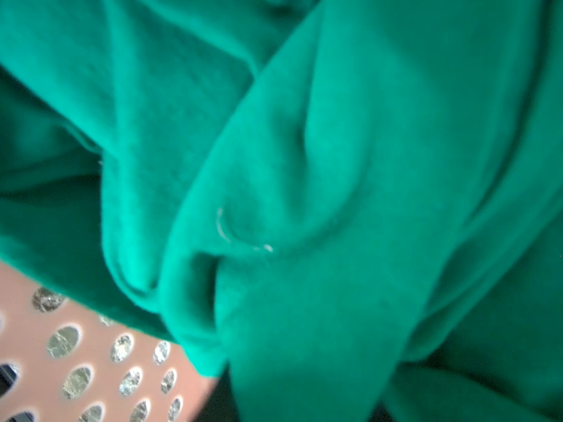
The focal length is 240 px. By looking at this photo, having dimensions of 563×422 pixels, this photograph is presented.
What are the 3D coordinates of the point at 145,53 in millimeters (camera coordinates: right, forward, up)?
(-27, 49, 30)

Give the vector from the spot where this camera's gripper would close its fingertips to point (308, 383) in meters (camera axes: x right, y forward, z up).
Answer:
(0.001, -0.043, 0.014)

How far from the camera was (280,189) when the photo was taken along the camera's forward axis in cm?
5.0

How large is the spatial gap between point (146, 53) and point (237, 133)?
0.076ft

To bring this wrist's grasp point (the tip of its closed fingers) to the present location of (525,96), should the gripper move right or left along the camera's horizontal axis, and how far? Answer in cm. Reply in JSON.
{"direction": "right", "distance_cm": 4.5}

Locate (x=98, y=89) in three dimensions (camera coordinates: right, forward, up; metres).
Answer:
(-0.039, 0.052, 0.024)

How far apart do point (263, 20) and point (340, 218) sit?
0.040 metres

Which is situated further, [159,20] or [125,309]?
[125,309]

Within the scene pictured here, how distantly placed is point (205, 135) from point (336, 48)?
32 millimetres

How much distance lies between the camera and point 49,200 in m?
0.065

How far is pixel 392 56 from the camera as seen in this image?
0.044 metres

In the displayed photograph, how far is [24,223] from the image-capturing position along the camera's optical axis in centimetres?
6.1

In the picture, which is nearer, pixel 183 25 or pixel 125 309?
pixel 183 25

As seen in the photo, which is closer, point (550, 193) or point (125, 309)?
point (550, 193)

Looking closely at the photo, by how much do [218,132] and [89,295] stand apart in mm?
64

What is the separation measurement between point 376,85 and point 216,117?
34 millimetres

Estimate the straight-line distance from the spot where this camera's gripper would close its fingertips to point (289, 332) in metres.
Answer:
0.047

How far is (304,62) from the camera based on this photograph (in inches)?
1.84

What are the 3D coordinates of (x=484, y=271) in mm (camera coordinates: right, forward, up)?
(49, 55, -14)

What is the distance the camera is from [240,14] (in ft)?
0.151

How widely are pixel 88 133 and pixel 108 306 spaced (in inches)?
2.10

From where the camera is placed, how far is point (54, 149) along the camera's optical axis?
0.060 metres

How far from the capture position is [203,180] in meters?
0.053

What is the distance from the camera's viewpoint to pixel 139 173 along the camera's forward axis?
0.182 ft
